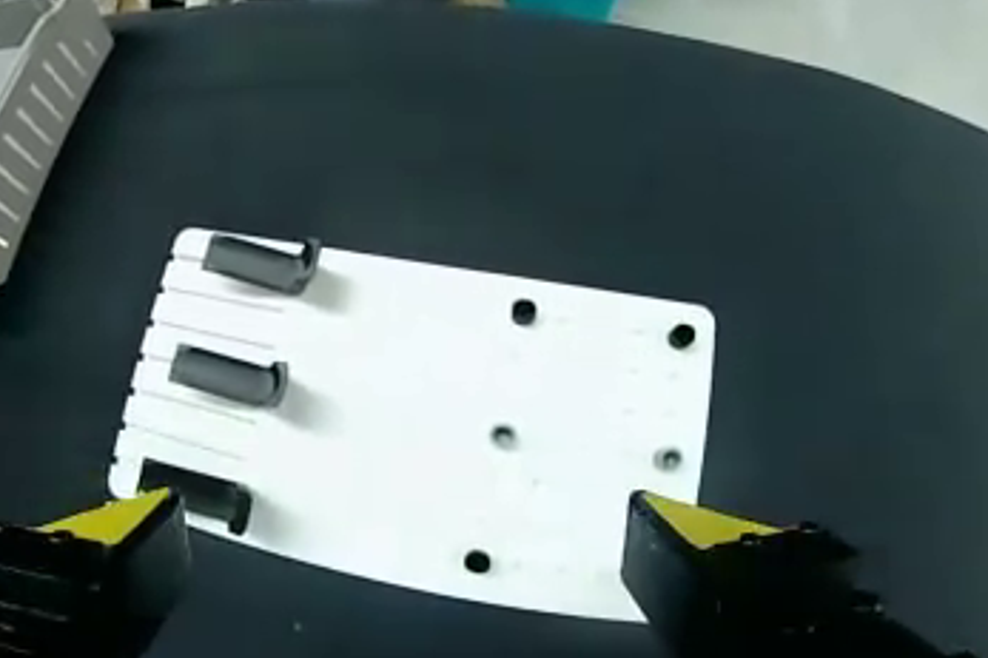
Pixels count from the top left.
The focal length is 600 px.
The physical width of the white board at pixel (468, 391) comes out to 6 in.
